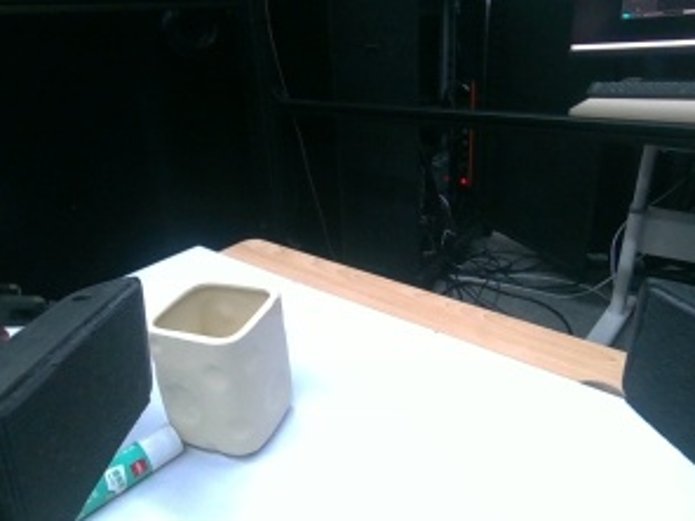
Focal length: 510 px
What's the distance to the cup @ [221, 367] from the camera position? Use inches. 13.2 inches
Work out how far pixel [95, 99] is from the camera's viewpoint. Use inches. 50.8 inches
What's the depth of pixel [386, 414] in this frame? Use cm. 41.7 centimetres
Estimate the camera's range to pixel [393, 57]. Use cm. 158.6 centimetres
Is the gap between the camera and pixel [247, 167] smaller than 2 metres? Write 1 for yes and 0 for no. 1
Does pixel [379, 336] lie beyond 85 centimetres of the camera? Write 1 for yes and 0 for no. 0
